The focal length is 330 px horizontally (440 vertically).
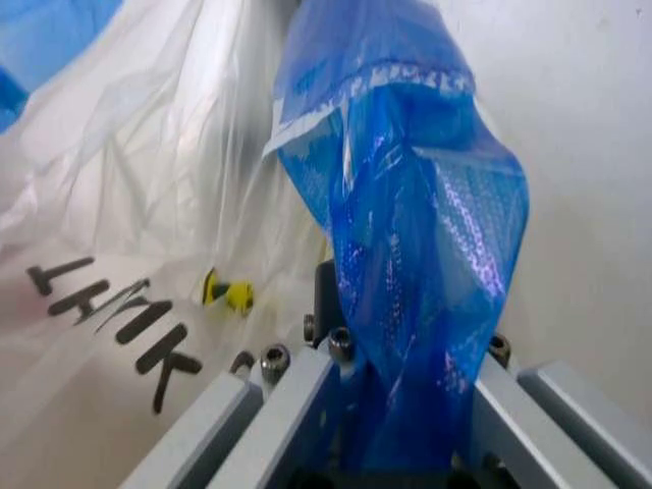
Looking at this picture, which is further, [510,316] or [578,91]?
[510,316]

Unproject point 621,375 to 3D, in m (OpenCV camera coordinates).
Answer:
(0.308, 0.101, 0.340)

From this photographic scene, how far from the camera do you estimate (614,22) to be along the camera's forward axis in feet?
0.797

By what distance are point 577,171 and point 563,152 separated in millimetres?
18

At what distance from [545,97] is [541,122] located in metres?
0.016

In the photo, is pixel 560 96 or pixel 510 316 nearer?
pixel 560 96

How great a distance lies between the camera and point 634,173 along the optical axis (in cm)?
27.2

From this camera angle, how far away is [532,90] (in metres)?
0.278

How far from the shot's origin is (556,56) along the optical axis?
0.263 meters

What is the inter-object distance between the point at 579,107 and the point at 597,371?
0.712 ft

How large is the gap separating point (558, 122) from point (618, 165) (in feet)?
0.180

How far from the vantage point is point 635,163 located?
0.884ft

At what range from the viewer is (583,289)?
323 millimetres

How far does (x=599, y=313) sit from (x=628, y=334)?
0.097ft

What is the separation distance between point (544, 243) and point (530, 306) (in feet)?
0.189

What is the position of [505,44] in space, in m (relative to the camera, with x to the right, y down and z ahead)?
(0.151, -0.125, 0.272)

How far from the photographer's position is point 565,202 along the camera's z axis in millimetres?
300

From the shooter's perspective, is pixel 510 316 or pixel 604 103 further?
pixel 510 316

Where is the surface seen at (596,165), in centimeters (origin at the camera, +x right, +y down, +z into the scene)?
(23.3, -5.1, 28.0)

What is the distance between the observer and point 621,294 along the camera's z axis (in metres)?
0.311

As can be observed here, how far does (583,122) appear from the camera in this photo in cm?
27.2
